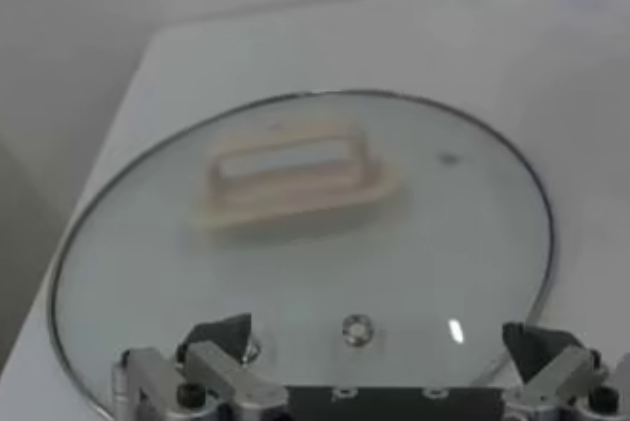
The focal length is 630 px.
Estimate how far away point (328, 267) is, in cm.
33.2
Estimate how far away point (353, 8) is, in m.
0.590
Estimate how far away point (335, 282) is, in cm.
32.3
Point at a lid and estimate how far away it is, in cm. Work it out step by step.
Pixel: (335, 214)
Opposite edges: (56, 264), (553, 227)
Size in pixels = √((553 - 56)² + (264 - 227)²) = 498 px
Physical size ≈ 28.0 cm
Distance from the camera = focal length · physical size / size in pixels = 630 · 28.0 / 498 = 35.4 cm
